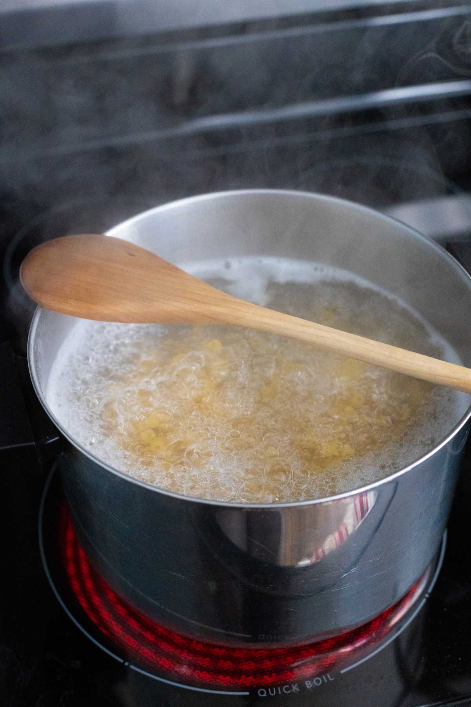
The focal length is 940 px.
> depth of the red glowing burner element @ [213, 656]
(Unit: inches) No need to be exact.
Approx. 20 in.
